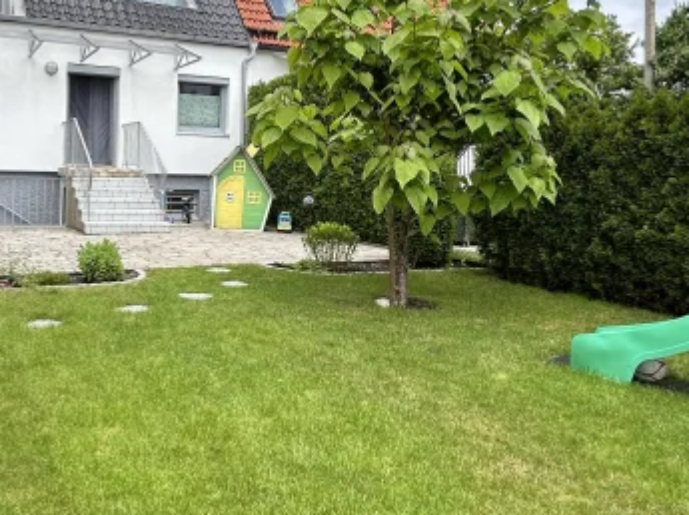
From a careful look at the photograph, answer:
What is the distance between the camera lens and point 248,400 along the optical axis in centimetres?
402

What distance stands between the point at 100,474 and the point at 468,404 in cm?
222

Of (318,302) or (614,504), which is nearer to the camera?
(614,504)

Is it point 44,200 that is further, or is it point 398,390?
point 44,200

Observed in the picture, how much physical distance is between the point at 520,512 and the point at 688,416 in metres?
1.83

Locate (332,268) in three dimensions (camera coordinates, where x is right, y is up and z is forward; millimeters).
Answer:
(-252, -100, 9502)

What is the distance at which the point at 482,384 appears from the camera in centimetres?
473

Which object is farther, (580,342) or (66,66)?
(66,66)

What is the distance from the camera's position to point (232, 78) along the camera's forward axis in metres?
15.0

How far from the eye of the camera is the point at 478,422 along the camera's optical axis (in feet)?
13.4

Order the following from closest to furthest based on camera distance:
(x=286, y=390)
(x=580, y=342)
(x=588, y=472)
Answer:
(x=588, y=472), (x=286, y=390), (x=580, y=342)

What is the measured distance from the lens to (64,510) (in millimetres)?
2662

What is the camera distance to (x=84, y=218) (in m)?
12.2

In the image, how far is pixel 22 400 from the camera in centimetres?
372

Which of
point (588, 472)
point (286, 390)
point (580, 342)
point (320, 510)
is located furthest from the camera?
point (580, 342)

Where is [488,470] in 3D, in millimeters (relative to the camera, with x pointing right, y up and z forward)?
(596, -934, 3480)

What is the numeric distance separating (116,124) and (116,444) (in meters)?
11.9

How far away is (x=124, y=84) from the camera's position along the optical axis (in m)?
13.7

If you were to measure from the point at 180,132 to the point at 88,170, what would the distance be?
8.21 ft

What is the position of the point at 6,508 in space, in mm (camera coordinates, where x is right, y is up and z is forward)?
(-1339, -982, 2629)

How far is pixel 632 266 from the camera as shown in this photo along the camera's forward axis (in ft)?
26.0

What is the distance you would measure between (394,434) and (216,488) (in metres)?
1.11

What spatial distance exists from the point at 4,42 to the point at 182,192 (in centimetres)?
497
